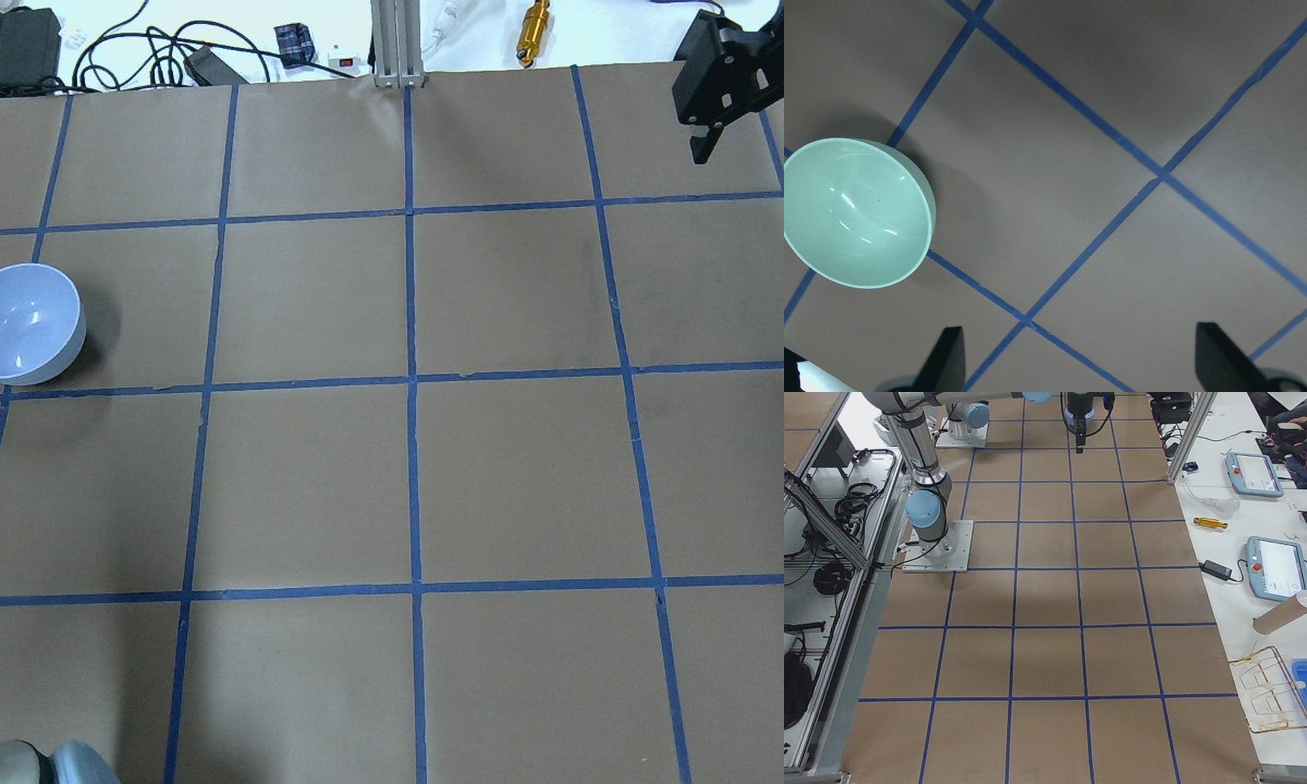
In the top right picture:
What depth does the camera see the green bowl near (858, 212) at (millimetres)?
Answer: Its depth is about 407 mm.
What is the distance between the camera and the spot at (1027, 22) (millimetres)?
Answer: The camera is 347 mm from the spot at (1027, 22).
I want to know how far the spot at (794, 320) is from the camera. [millimetres]
Answer: Maybe 468 mm.
Depth to the spot at (1127, 339), please. [millimetres]
Answer: I'd estimate 442 mm.
Along the viewing direction, how far away is the spot at (1290, 115) (millimetres)?
Answer: Its depth is about 356 mm.
